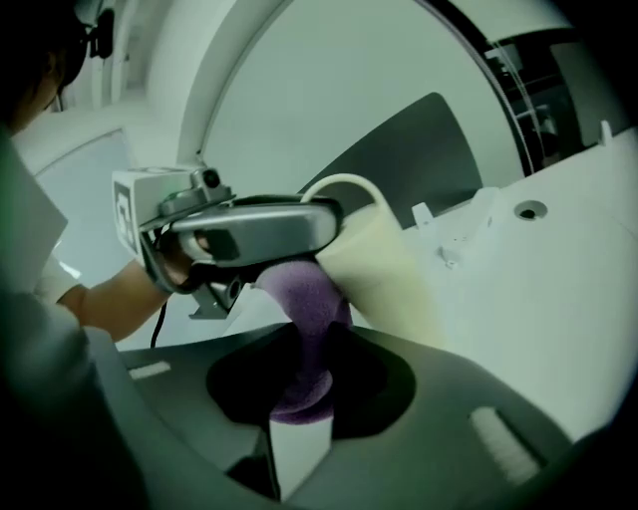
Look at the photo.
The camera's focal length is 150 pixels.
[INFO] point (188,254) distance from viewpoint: 9.1 centimetres
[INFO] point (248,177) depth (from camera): 72.1 centimetres
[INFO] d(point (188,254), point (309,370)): 12.3 centimetres
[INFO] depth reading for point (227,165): 73.2 centimetres
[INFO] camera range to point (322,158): 52.1 centimetres
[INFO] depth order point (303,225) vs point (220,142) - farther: point (220,142)
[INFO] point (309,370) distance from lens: 9.4 centimetres
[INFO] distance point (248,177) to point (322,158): 43.7 centimetres
